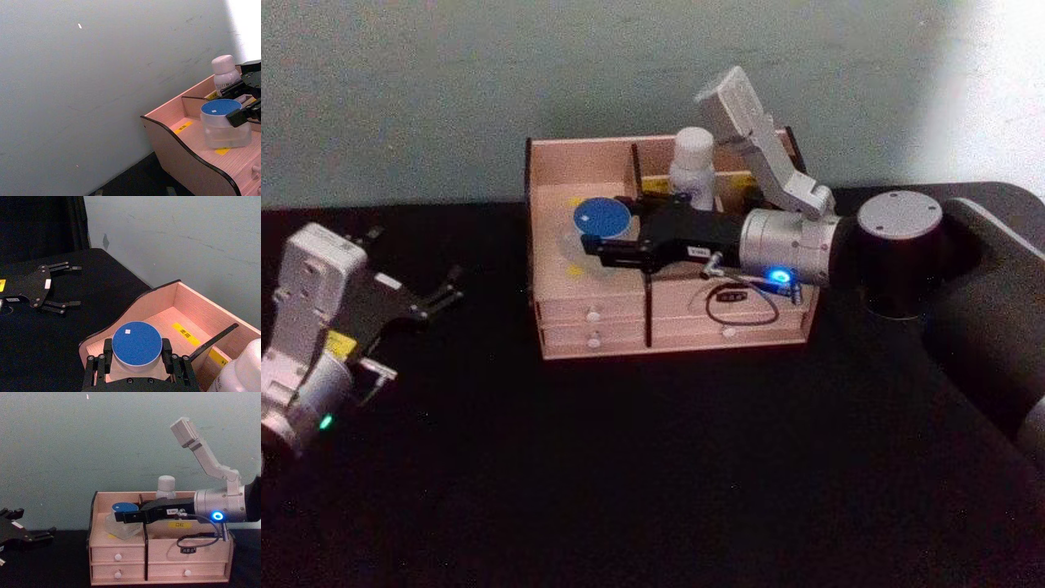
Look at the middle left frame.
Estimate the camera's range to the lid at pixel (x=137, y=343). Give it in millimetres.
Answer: 148
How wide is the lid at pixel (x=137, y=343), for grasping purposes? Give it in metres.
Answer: 0.046
